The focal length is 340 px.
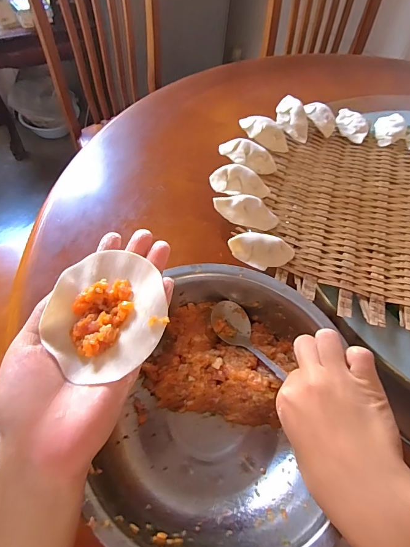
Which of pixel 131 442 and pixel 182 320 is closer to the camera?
pixel 131 442

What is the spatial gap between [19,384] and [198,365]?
6.86 inches

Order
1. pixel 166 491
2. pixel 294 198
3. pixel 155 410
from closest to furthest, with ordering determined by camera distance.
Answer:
pixel 166 491
pixel 155 410
pixel 294 198

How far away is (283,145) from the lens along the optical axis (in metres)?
0.49

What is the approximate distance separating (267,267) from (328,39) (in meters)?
1.25

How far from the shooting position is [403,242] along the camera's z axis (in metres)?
0.42

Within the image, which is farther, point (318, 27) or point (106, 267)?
point (318, 27)

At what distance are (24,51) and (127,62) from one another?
907 millimetres

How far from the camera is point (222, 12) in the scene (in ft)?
5.23

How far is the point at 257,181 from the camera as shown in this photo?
42.0cm

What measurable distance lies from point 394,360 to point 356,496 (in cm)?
18.6

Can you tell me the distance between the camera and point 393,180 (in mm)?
486

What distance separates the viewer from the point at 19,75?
5.751 feet

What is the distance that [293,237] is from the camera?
1.319 feet

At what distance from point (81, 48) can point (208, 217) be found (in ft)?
3.14

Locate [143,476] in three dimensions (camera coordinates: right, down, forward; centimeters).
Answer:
(-5.3, 17.5, 29.7)

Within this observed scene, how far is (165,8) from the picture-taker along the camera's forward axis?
4.937 ft

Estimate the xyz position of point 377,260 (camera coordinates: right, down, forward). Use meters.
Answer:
(0.200, -0.015, 0.399)

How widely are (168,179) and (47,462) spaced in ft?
1.42

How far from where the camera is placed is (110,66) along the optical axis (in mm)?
1150

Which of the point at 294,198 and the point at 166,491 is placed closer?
the point at 166,491

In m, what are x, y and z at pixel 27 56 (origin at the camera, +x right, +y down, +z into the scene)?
(-0.913, -1.118, 1.708)

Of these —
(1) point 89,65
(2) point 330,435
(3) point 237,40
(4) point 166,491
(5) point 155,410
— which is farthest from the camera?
(3) point 237,40
